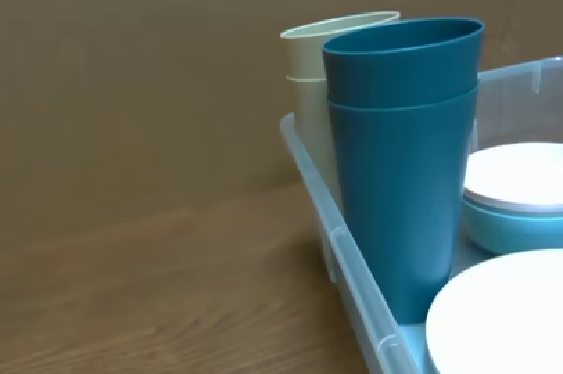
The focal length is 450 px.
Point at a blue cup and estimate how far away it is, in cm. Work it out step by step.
Location: (401, 64)
Endpoints: (325, 73), (480, 54)
Apparent size = sqrt((480 - 325)^2 + (73 - 54)^2) = 156 px
Physical size ≈ 8.3 cm
Depth = focal length * physical size / apparent size = 450 * 8.3 / 156 = 23.9 cm
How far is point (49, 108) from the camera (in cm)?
55.1
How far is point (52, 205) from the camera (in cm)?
61.1
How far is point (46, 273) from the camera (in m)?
0.539
